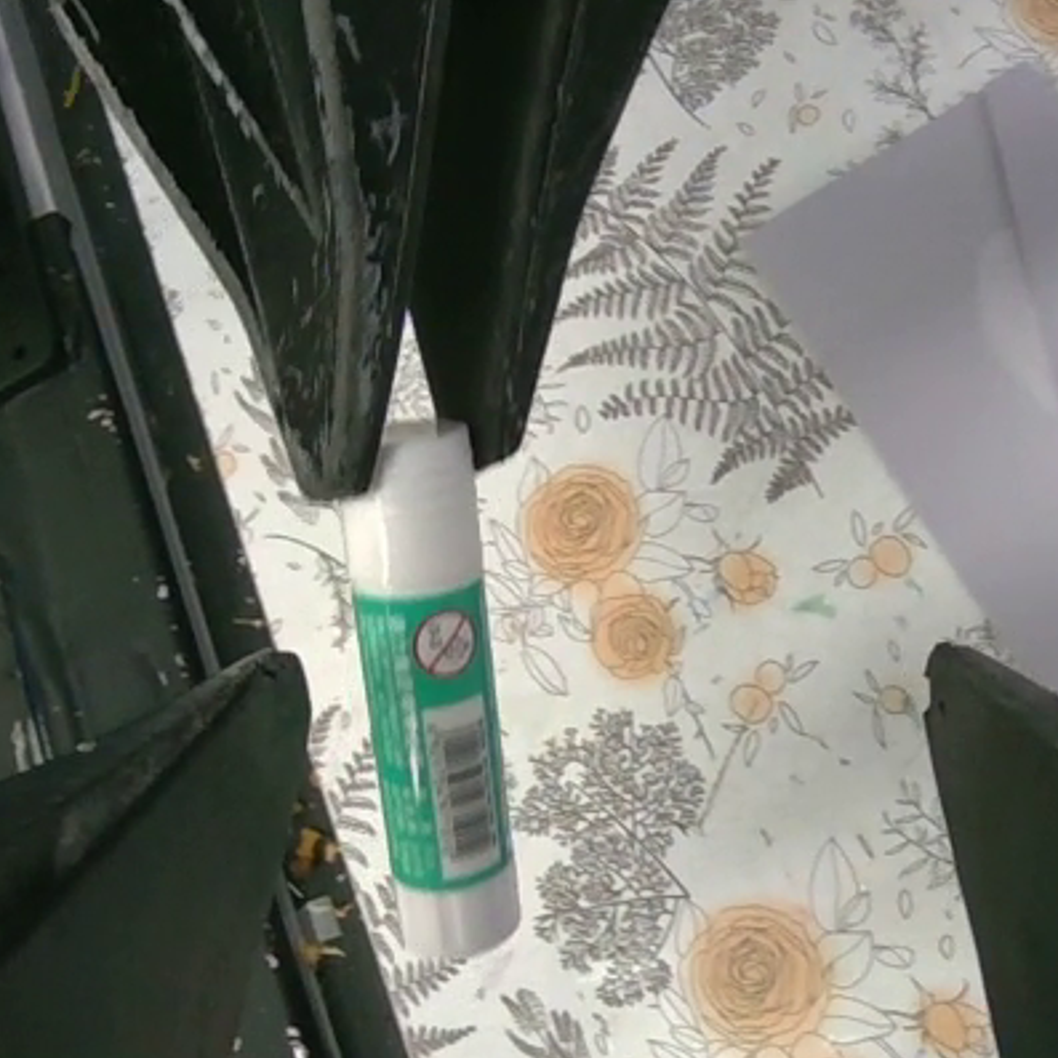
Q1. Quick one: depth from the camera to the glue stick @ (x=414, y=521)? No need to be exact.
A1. Roughly 6 inches.

